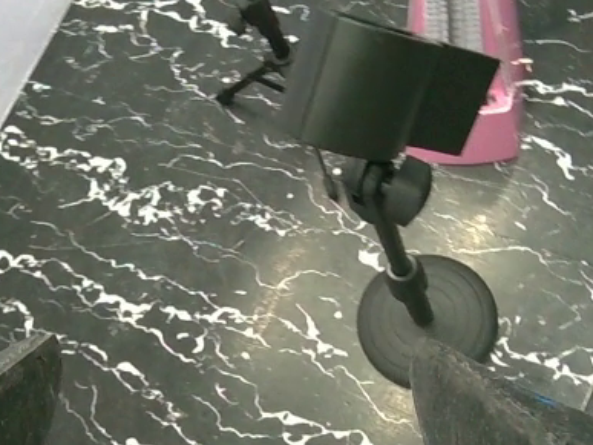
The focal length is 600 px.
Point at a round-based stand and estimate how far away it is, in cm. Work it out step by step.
Location: (461, 303)
Edge pixels: (360, 339), (491, 295)
Span in pixels = sqrt((491 - 360)^2 + (339 - 295)^2) = 138 px
Real span: about 10.9 cm
Depth = focal length * real span / span in pixels = 600 * 10.9 / 138 = 47.4 cm
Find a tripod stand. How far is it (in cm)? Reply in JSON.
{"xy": [258, 16], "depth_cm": 46.0}
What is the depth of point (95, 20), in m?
0.747
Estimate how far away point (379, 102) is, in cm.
18.7
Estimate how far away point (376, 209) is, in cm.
26.0
